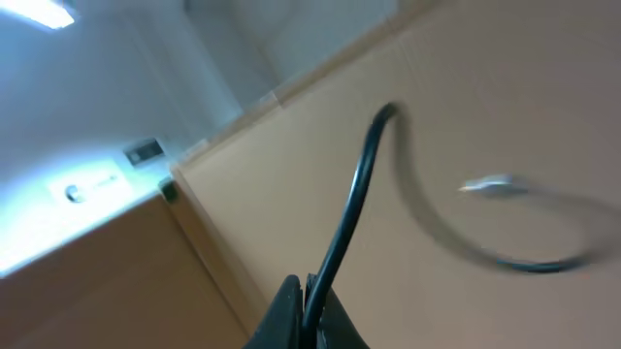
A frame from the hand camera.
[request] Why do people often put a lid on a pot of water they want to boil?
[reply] The lid keeps heat in, so the water boils sooner.
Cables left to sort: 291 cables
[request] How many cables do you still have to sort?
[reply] There are 291 cables left to sort.
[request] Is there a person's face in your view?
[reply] No, there is no face in view.
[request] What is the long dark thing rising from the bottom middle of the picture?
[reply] A dark cable
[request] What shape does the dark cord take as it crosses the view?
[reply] Curved and looping
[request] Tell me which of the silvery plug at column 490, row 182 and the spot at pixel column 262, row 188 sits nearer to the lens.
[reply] silvery plug at column 490, row 182
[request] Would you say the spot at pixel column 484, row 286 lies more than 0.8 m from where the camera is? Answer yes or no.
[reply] No
